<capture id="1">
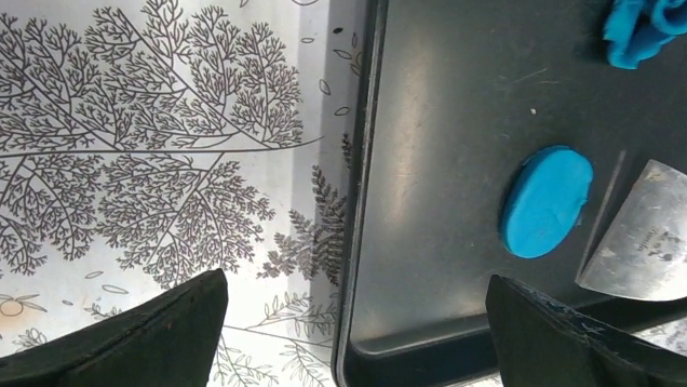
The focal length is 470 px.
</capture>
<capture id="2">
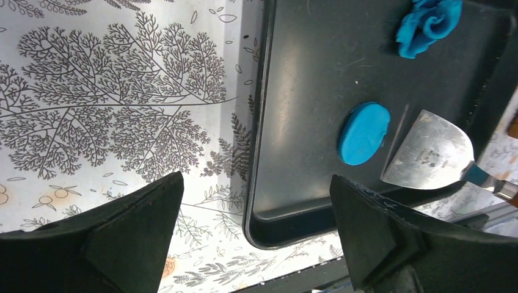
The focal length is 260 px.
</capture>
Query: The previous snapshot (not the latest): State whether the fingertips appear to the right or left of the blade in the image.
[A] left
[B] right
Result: A
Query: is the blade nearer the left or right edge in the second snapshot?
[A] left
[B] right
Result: B
